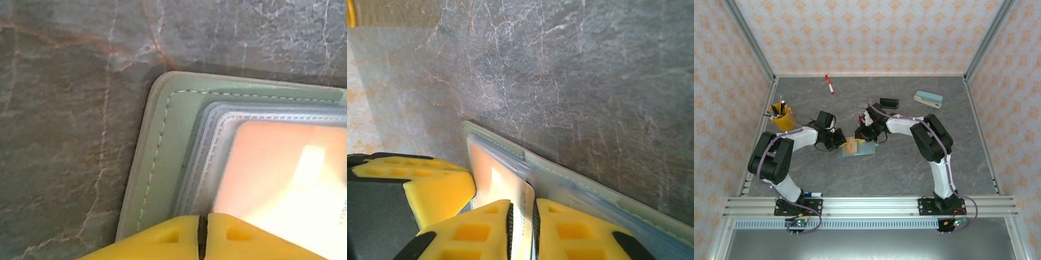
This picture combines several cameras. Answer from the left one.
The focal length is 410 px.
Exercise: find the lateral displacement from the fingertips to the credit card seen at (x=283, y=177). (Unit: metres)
0.022 m right.
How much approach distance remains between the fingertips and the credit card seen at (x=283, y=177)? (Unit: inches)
0.8 in.
